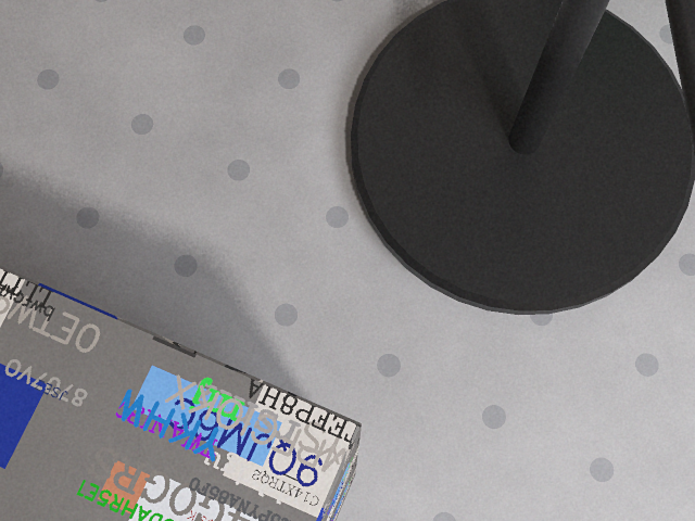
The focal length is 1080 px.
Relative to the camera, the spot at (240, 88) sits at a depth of 0.498 metres.
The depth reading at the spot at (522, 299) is 0.459 metres.
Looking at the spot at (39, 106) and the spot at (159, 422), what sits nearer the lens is the spot at (159, 422).
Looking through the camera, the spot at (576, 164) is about 0.474 metres away.
